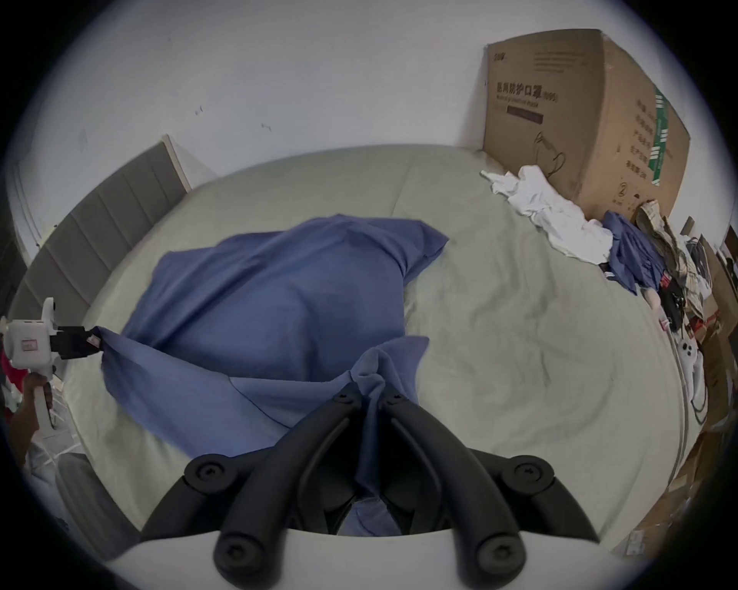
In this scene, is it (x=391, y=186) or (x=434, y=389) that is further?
(x=391, y=186)

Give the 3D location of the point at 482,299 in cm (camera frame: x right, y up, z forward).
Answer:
(13.6, -0.4, 23.9)

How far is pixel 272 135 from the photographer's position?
2.389ft

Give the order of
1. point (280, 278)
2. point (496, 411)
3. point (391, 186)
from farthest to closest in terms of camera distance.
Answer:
point (391, 186), point (280, 278), point (496, 411)

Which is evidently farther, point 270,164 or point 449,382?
point 270,164

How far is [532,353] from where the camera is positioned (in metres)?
0.189

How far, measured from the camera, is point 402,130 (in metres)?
0.717

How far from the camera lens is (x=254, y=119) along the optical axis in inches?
26.00

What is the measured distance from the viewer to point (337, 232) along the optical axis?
11.45 inches

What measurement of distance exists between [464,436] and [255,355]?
219 mm

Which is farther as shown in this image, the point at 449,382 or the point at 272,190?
the point at 272,190

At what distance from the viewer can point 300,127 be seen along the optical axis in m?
0.712

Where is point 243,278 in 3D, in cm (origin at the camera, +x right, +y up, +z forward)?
(-17.8, 2.5, 27.9)

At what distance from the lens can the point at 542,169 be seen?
0.386 m

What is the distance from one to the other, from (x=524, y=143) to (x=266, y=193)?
0.763 m

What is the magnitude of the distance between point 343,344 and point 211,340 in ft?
0.559

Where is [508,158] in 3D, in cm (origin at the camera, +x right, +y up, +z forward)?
(47.0, 46.3, 54.3)

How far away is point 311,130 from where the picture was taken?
725 mm

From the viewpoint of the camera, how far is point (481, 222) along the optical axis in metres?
0.342

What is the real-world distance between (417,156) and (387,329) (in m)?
0.647

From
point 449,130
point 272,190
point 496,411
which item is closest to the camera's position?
point 496,411

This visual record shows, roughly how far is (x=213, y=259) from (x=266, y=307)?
0.180 metres

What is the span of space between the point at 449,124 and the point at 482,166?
32.2 cm
